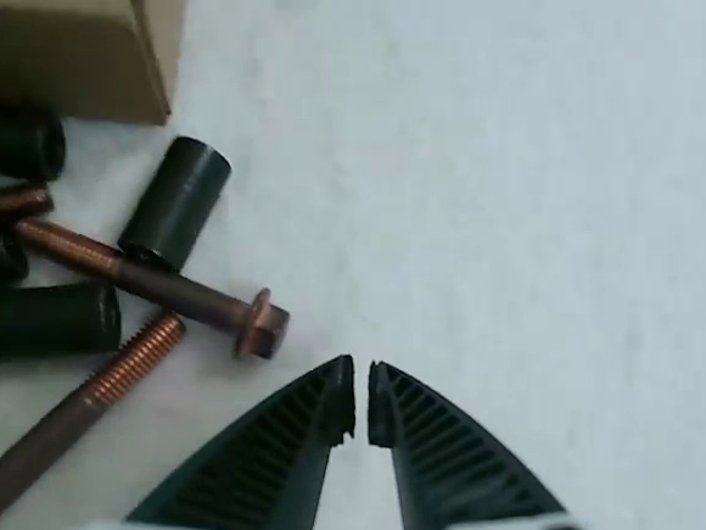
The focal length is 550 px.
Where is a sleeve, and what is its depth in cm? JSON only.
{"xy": [174, 201], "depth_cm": 14.0}
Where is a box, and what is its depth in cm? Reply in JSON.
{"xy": [79, 55], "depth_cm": 12.8}
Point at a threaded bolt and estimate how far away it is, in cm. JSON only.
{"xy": [79, 408], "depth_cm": 12.8}
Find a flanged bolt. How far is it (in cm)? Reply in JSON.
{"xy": [151, 282], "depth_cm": 13.9}
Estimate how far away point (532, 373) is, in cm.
17.2
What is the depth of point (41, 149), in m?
0.138
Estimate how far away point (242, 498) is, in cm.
8.7
